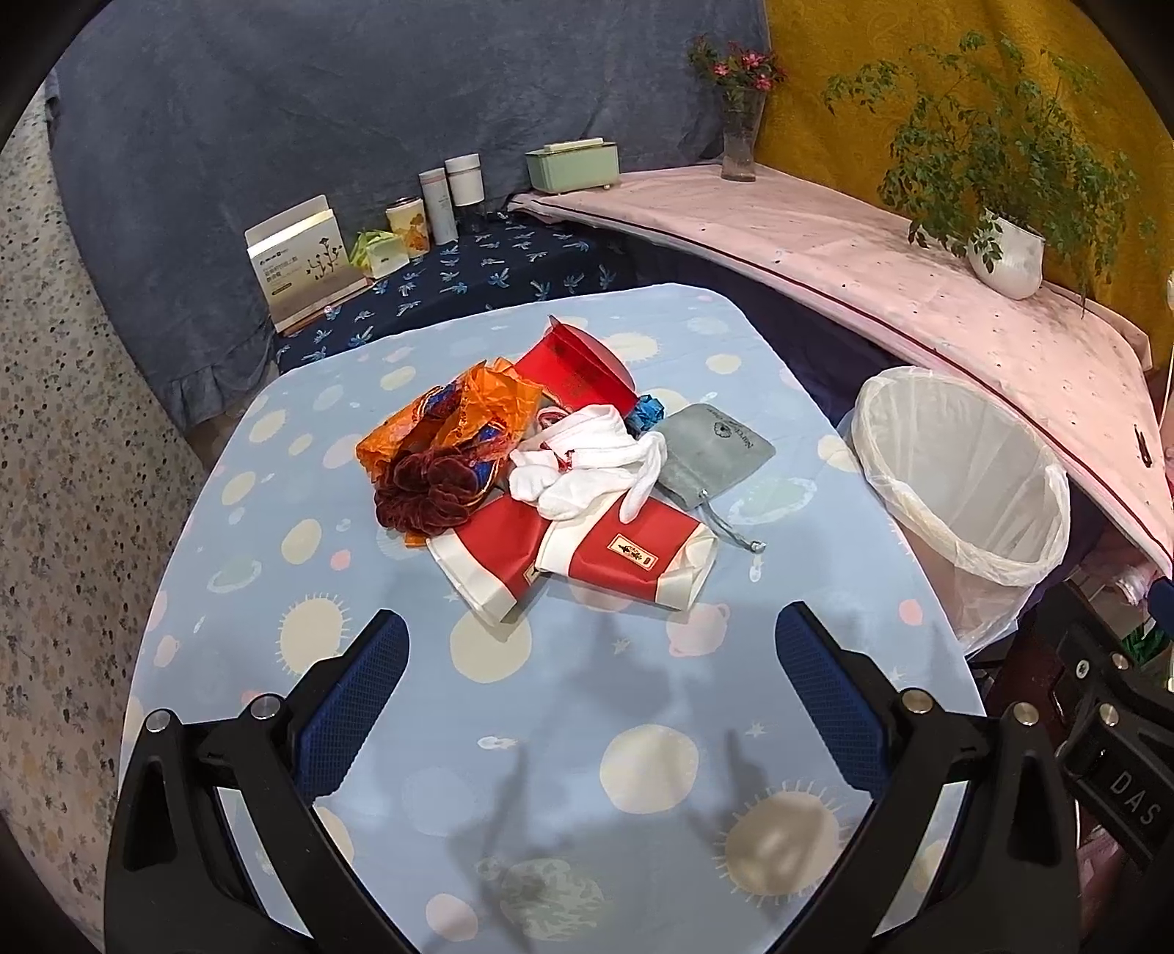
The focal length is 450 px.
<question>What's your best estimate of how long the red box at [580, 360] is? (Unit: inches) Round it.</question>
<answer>About 4 inches, I think.</answer>
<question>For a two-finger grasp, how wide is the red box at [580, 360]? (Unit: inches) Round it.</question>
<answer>Probably around 2 inches.</answer>
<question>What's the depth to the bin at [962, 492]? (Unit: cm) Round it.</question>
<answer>The depth is 40 centimeters.</answer>
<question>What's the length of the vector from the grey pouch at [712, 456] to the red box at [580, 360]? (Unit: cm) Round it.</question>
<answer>They're about 12 centimeters apart.</answer>
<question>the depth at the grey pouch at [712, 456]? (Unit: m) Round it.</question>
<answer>Depth: 0.33 meters.</answer>
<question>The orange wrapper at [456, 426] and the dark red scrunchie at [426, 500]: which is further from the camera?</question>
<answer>The orange wrapper, by depth.</answer>
